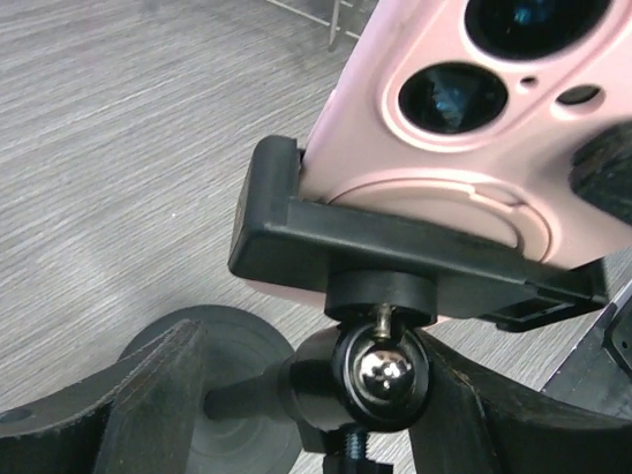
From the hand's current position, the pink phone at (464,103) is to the right.
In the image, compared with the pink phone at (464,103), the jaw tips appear lower.
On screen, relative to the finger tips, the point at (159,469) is lower.
